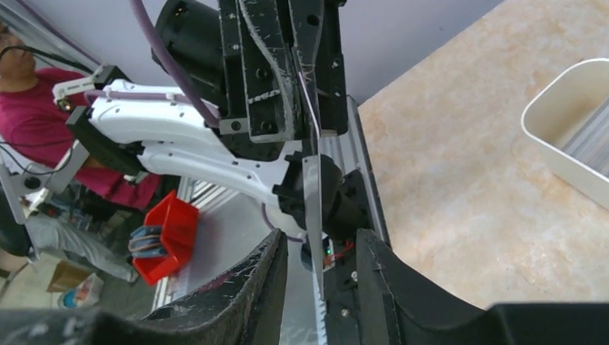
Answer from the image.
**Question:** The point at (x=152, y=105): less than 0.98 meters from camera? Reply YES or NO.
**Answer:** YES

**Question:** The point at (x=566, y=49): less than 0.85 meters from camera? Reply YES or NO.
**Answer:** YES

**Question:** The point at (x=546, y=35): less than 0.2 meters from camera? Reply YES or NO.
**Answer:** NO

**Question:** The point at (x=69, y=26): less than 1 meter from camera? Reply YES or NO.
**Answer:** YES

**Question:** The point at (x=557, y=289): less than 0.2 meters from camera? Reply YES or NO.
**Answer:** NO

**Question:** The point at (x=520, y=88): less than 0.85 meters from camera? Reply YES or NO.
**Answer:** YES

